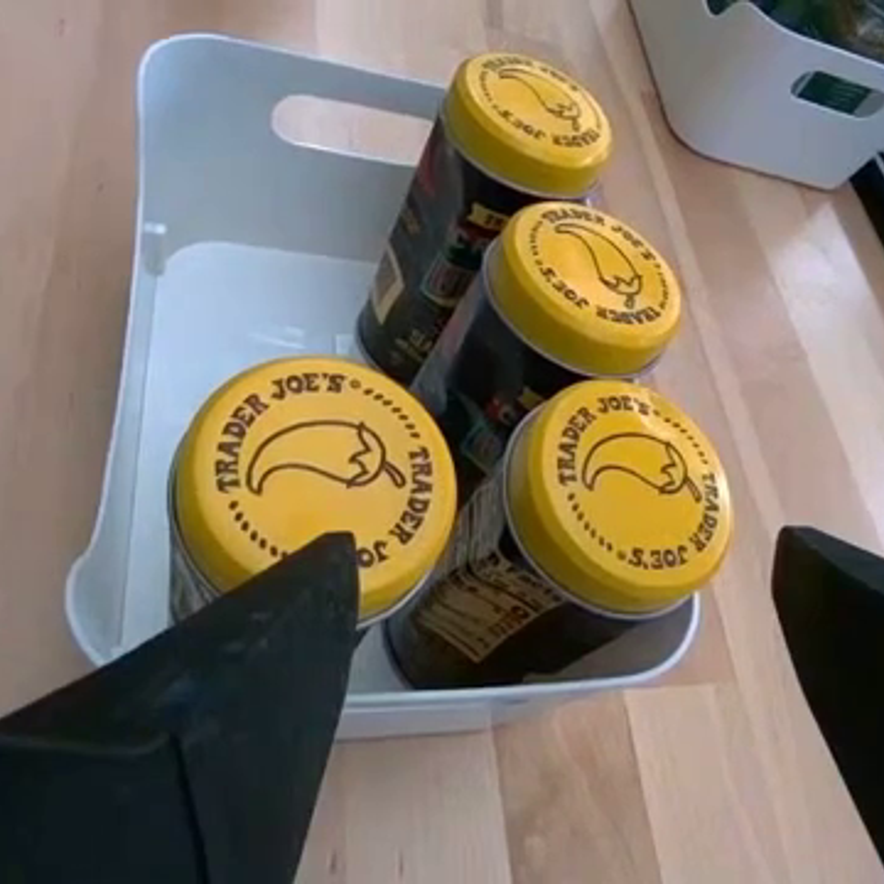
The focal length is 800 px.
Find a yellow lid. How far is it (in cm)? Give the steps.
Position in the image: (313, 455)
Edge pixels: (178, 453), (452, 511)
Size in the image = sqrt((452 - 178)**2 + (511 - 453)**2) = 280 px
True size ~ 4.8 cm
Distance = focal length * true size / size in the image = 800 * 4.8 / 280 = 13.7 cm
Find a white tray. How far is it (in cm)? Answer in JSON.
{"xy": [268, 209], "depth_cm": 28.6}
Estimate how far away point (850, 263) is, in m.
0.451
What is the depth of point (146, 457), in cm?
24.3
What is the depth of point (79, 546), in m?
0.225
